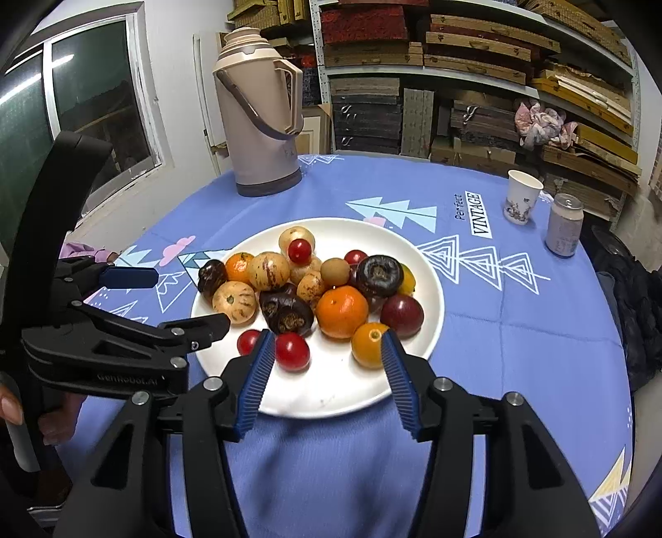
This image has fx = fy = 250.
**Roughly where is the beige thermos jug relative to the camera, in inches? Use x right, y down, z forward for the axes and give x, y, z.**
-4.6, -11.0, 15.7

